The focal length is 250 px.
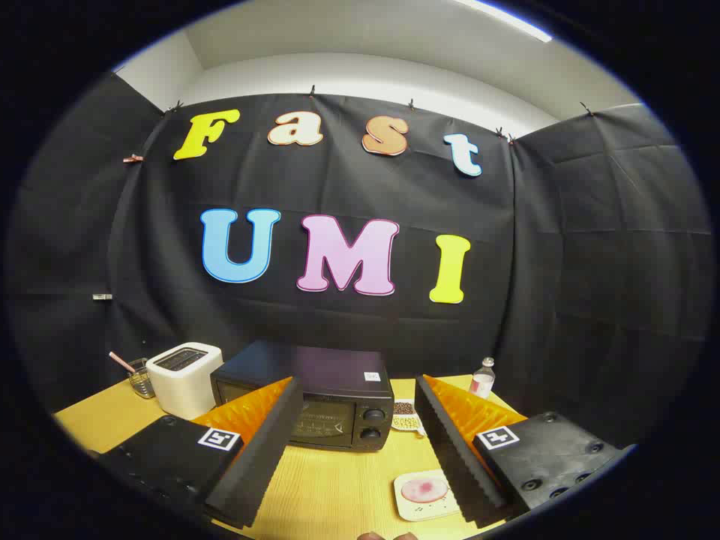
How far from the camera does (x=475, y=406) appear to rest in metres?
0.092

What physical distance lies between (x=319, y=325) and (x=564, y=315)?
3.375 ft

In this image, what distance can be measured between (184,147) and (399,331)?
132.8 cm

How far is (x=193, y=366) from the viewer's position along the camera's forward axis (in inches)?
15.34

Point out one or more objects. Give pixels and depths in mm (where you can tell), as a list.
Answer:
- small plate (405, 506)
- oven (313, 401): 341 mm

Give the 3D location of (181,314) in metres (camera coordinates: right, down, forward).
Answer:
(-0.694, 0.190, 0.756)

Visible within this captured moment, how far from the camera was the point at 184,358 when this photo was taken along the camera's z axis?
1.378 ft

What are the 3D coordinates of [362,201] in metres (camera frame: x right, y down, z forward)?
(0.010, -0.295, 0.889)

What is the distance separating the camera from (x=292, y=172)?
0.850 meters

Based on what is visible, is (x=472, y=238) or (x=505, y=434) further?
(x=472, y=238)

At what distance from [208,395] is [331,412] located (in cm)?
30.6

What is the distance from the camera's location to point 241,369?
38.8 cm

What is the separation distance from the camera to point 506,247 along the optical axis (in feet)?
3.298

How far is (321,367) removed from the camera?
447 millimetres

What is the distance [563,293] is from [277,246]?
1197 mm

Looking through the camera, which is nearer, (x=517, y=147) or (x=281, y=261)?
(x=281, y=261)

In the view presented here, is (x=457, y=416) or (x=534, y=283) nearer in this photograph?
(x=457, y=416)

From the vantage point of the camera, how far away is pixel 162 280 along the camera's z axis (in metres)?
0.739
